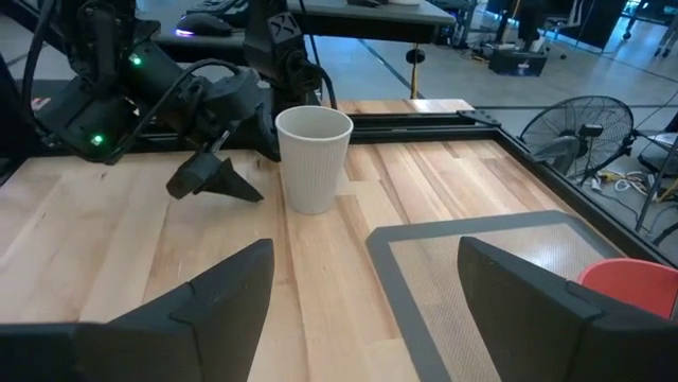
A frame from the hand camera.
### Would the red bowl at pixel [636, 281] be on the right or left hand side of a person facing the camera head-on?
left

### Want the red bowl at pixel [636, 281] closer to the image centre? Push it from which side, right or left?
right

